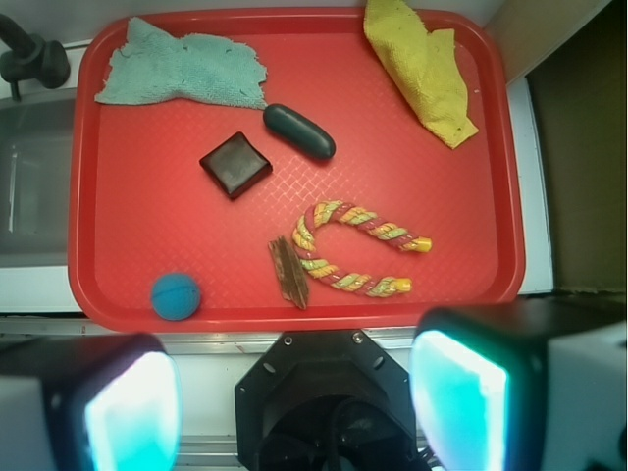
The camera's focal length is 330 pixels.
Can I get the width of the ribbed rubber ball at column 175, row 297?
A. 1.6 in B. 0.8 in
A.
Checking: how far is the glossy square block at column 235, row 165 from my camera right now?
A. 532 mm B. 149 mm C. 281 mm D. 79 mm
C.
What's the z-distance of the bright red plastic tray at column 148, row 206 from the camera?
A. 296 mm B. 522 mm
A.
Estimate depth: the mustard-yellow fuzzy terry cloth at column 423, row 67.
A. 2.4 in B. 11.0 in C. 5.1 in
B.
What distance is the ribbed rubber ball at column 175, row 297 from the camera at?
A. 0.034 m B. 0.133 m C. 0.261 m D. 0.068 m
C.
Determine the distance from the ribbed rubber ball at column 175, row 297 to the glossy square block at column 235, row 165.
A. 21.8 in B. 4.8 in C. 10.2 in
B.
